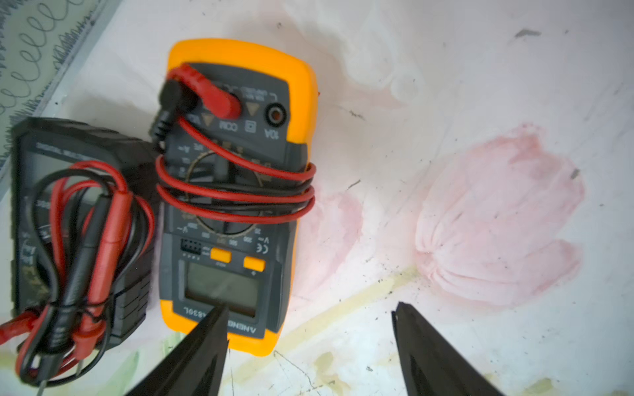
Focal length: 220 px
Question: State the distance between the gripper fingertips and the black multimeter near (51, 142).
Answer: 14.8 cm.

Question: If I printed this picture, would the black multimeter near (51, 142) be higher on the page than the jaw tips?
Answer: Yes.

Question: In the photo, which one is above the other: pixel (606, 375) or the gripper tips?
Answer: The gripper tips.

